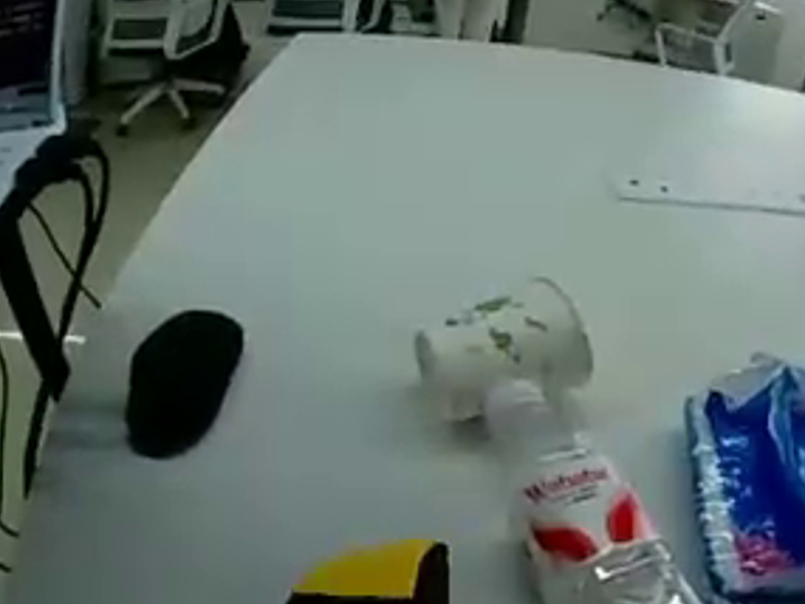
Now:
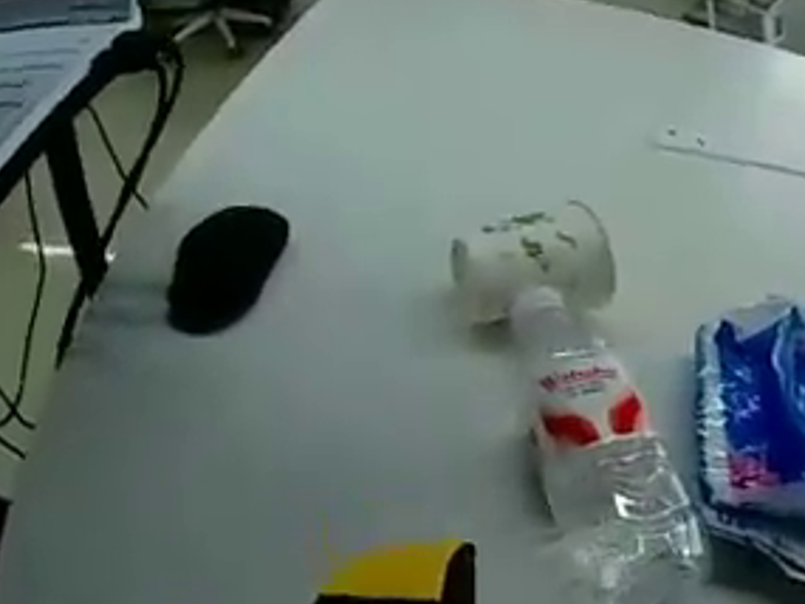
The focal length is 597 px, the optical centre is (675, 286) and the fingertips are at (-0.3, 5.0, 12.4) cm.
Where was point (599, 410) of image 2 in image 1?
[593, 520]
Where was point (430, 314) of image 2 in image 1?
[398, 411]
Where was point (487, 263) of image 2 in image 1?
[454, 359]
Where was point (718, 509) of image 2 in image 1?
[731, 599]
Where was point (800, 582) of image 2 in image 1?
out of view
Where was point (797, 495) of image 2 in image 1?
out of view
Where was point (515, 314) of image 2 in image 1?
[490, 410]
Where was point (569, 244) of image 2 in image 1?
[539, 328]
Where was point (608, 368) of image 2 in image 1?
[597, 469]
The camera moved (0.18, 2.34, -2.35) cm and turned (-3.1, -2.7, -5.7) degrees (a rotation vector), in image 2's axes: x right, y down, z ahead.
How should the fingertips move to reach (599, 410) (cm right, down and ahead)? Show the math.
Same point in image 1: (593, 520)
Lens distortion: too large to triangulate
Depth by eye: about 25.5 cm
Right of the camera = (x - centre x) * depth / focal length = (599 - 675) * 25.5 / 597 = -3.2 cm
Down from the camera = (y - centre y) * depth / focal length = (410 - 286) * 25.5 / 597 = 5.3 cm
From the fingertips = (right, down, depth) - fingertips = (-3.2, 5.3, 25.5) - (-0.3, 5.0, 12.4) = (-2.9, 0.3, 13.1) cm
Between the fingers? no
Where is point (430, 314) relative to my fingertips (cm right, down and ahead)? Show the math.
Same point in image 1: (398, 411)
Lens distortion: too large to triangulate
Depth by eye: about 33.5 cm
Right of the camera: about -14.6 cm
Down from the camera: about 1.7 cm
From the fingertips = (right, down, depth) - fingertips = (-14.6, 1.7, 33.5) - (-0.3, 5.0, 12.4) = (-14.3, -3.3, 21.1) cm
Between the fingers? no
